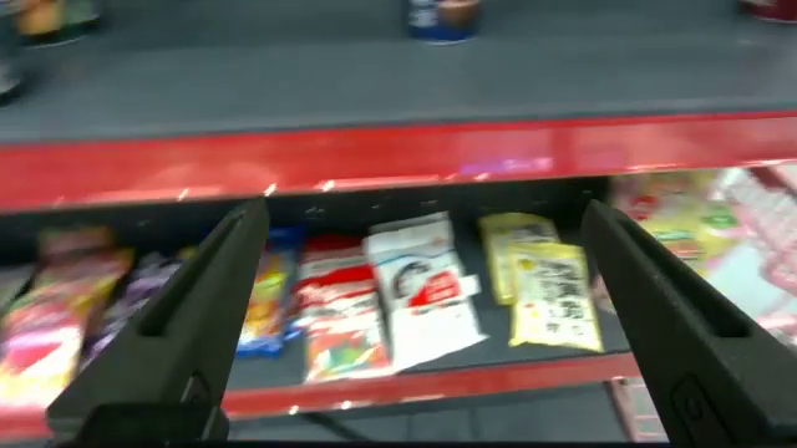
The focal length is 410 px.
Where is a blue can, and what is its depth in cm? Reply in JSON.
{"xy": [443, 20], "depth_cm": 35.6}
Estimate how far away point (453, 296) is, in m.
0.624
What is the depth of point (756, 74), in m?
0.326
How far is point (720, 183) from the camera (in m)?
0.654
